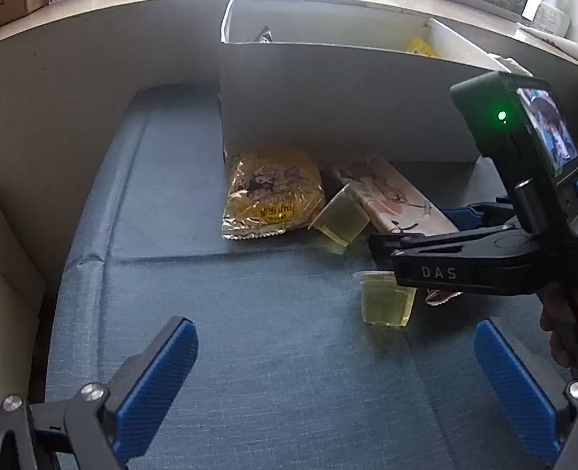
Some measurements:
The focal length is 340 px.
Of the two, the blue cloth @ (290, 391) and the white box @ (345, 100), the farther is the white box.
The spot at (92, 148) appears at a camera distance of 476 mm.
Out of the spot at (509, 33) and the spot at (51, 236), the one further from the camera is the spot at (51, 236).
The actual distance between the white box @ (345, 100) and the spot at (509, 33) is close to 453 mm.
